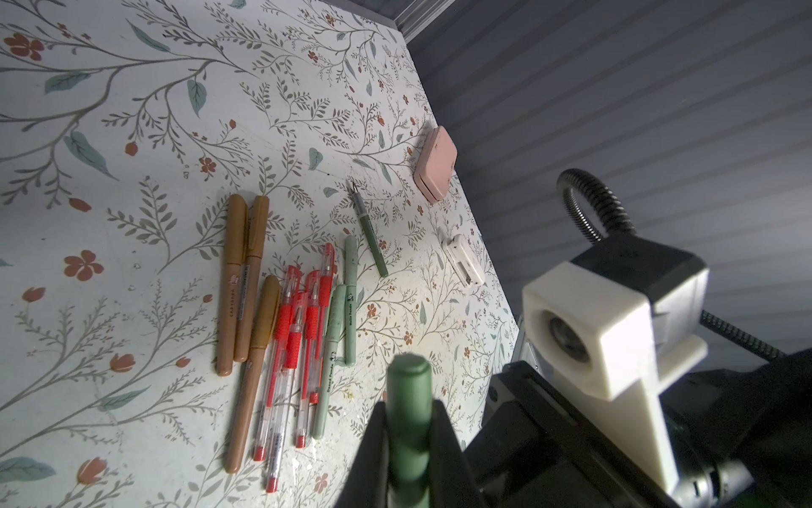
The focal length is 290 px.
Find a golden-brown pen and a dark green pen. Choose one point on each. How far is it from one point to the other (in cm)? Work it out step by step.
Golden-brown pen: at (238, 208), depth ≈ 24.1 cm
Dark green pen: at (356, 196), depth ≈ 36.5 cm
Offset across the image ≈ 8.6 cm
Depth offset = 36.5 - 24.1 = 12.4 cm
Distance = sqrt(offset across the image^2 + depth offset^2) = sqrt(8.6^2 + 12.4^2) = 15.1 cm
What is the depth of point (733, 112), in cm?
45.9
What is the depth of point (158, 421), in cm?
18.2
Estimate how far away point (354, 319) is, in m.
0.313
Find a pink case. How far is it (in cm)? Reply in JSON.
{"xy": [438, 155], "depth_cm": 52.3}
